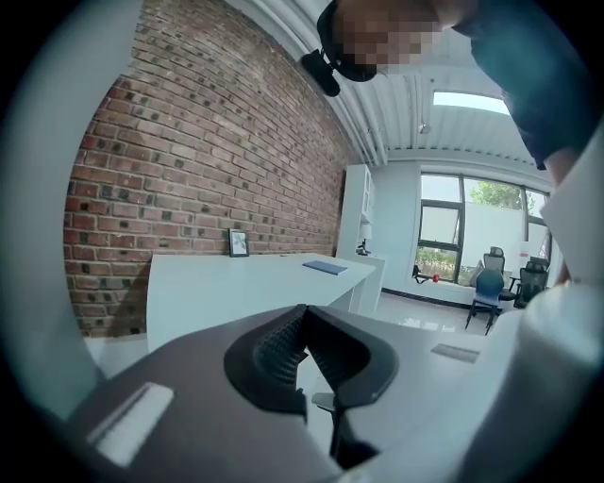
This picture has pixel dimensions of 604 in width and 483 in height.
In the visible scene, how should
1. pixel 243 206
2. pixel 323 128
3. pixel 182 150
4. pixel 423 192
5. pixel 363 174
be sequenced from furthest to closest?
pixel 423 192 > pixel 363 174 > pixel 323 128 > pixel 243 206 > pixel 182 150

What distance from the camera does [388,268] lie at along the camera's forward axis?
92.46 inches

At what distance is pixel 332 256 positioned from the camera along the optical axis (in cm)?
184.0

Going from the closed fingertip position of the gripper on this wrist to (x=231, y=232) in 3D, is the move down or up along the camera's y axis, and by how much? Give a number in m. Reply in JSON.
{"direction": "up", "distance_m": 0.080}

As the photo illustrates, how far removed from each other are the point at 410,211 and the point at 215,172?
287.5cm

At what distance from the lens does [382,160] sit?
229.1cm

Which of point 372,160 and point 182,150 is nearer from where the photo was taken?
point 182,150

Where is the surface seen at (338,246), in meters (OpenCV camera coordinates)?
(0.424, 0.113, 1.713)

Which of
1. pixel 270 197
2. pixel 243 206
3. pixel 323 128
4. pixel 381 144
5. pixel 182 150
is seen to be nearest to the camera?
pixel 182 150

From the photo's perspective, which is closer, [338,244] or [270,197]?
[270,197]

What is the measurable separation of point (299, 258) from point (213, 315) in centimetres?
74.9

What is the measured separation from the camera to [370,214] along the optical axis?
2.143m

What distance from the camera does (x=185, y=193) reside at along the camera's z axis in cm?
49.9

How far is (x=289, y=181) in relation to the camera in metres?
1.010

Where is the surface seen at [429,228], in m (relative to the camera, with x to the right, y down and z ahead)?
(2.418, -0.168, 2.201)

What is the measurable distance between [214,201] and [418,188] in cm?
307.2

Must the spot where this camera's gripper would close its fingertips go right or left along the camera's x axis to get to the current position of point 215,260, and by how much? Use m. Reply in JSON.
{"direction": "left", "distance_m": 0.397}

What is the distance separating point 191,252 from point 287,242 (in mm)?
666

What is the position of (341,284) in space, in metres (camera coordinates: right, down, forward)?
(0.143, 0.180, 0.519)

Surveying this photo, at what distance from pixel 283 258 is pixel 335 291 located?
0.471 meters

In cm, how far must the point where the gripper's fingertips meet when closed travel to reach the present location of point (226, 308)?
23.3

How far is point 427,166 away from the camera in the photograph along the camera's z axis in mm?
2064

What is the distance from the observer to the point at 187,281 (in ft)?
1.029

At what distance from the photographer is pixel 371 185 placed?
1951 millimetres

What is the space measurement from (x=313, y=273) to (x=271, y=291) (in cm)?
28.6

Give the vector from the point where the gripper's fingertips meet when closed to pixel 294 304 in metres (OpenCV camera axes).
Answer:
(-0.030, 0.109, 0.216)

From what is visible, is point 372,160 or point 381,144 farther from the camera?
point 372,160
